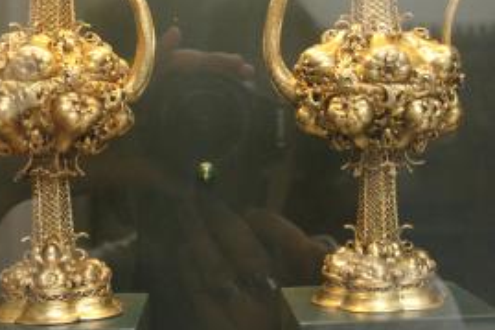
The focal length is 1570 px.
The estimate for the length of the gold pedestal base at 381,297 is 94 millimetres.
